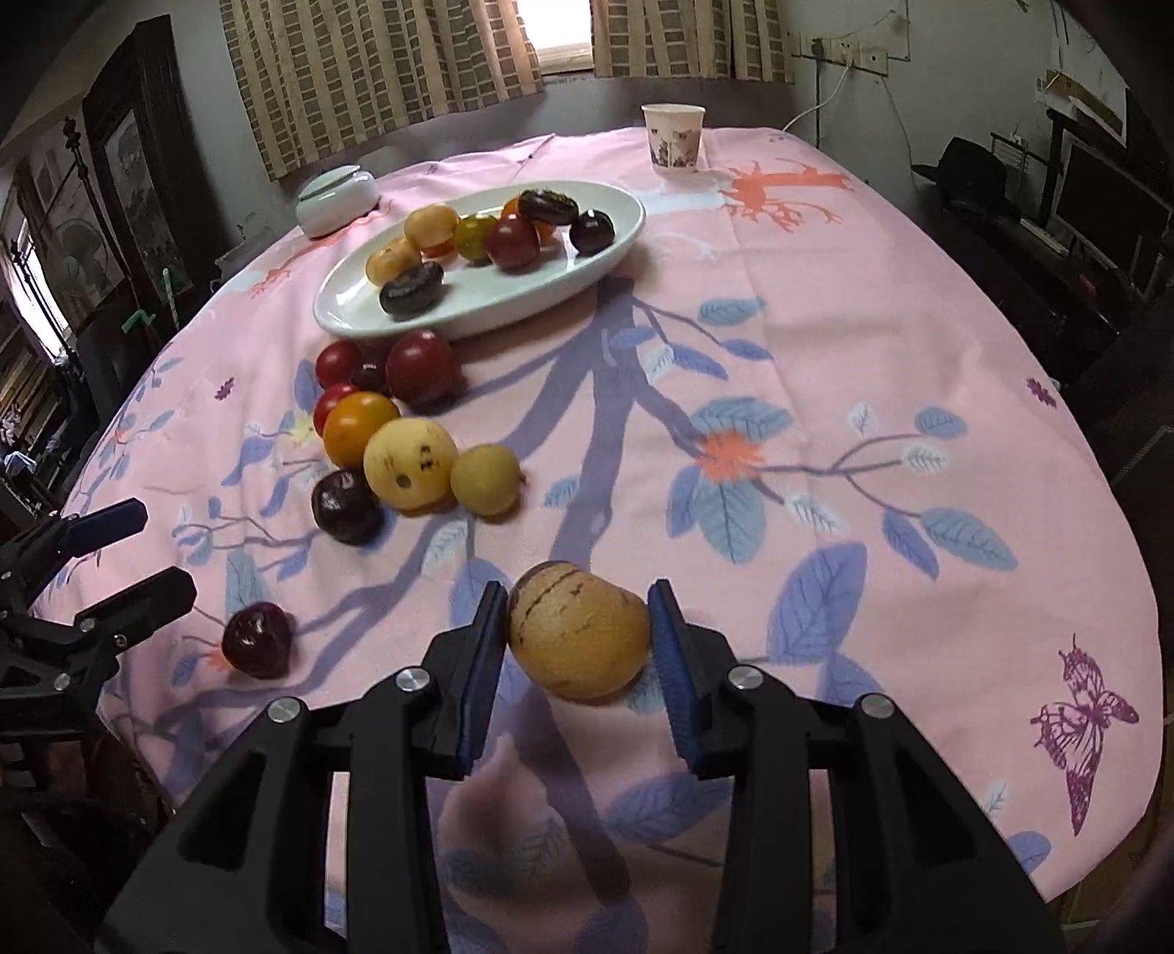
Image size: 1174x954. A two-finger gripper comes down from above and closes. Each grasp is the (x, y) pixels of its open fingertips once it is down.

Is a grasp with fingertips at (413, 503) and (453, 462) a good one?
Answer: No

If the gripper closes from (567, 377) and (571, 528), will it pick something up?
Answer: No

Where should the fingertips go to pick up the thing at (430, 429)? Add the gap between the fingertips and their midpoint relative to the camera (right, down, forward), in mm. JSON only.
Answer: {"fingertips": [[324, 459], [458, 426]], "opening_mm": 75, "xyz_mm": [-91, -17, 196]}

